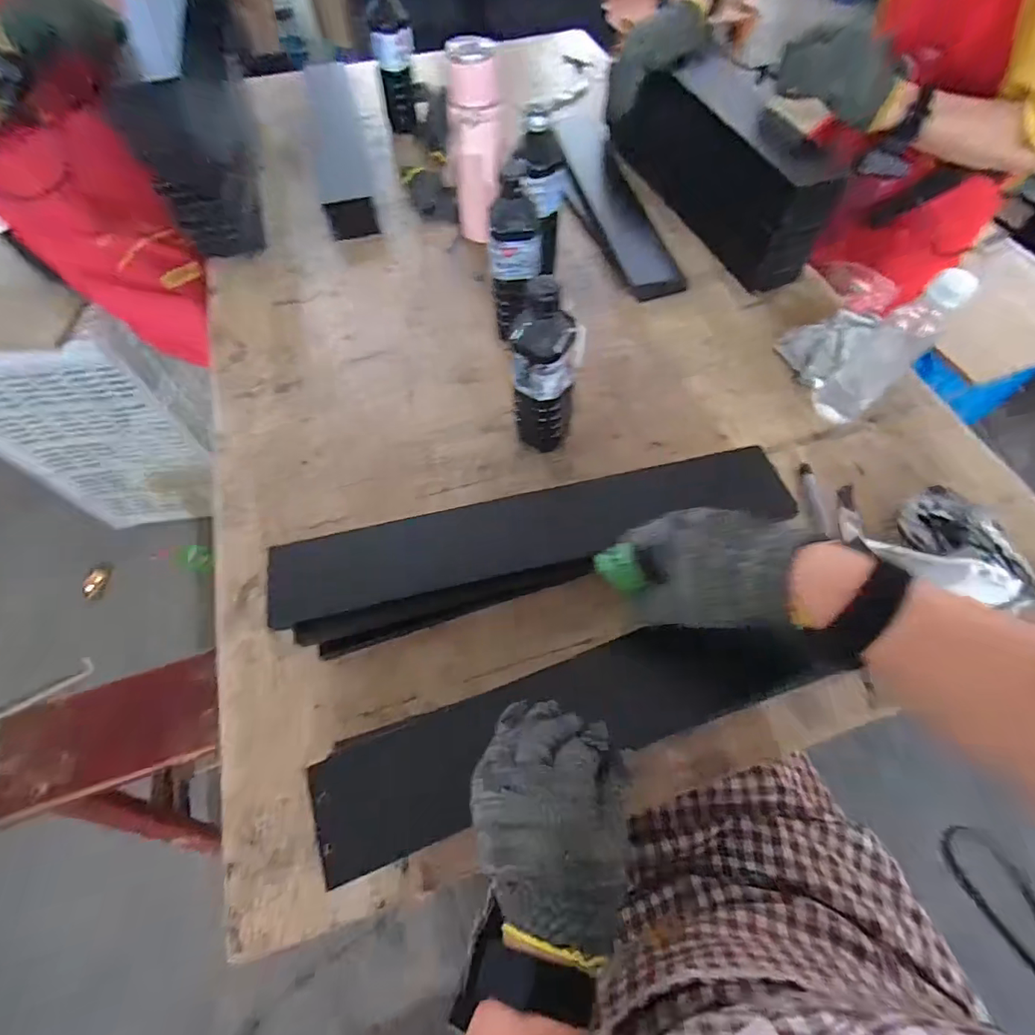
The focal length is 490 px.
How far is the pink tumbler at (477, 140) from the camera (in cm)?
71.1
